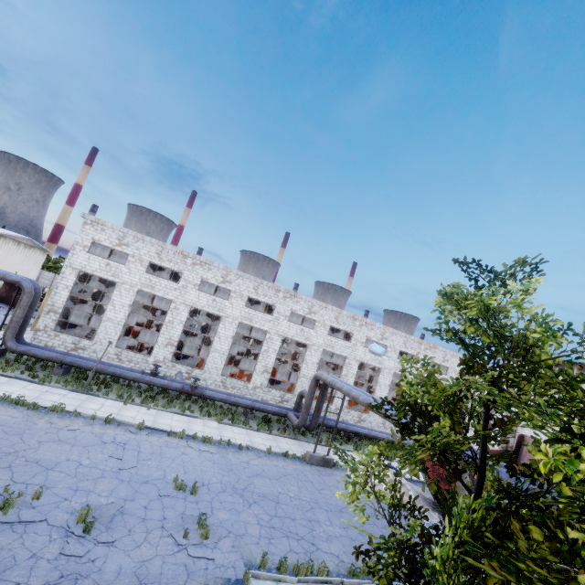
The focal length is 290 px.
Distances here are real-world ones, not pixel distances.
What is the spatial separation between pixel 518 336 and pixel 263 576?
988 centimetres

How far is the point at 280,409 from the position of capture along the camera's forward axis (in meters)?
23.8

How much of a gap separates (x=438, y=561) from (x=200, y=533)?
29.3ft

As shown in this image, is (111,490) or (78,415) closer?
(111,490)

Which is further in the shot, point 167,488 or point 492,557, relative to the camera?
point 167,488

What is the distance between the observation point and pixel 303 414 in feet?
70.2

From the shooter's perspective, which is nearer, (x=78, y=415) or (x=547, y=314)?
(x=547, y=314)

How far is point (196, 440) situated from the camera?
1634 cm

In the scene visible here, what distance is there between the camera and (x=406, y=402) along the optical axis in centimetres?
555

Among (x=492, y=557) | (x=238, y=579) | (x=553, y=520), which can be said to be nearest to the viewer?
(x=492, y=557)

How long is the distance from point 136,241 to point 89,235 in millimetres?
3481

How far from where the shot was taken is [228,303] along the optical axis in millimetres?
27078

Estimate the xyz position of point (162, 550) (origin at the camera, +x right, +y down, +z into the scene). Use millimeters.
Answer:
(-3872, 7676, 8695)

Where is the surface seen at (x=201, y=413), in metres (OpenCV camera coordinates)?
(-6.33, 8.43, 20.36)

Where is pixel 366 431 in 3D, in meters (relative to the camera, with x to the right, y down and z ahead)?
(6.56, 12.44, 26.09)

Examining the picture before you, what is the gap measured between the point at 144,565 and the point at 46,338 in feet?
69.8

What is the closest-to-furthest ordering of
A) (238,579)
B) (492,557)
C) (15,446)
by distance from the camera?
(492,557)
(238,579)
(15,446)

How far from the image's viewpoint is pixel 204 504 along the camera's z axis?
1137 centimetres

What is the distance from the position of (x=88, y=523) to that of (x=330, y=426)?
19.5m

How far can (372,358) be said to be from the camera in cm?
3162

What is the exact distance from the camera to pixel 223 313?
26891mm

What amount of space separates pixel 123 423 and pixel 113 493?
589 cm

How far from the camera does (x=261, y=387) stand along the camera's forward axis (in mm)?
27750
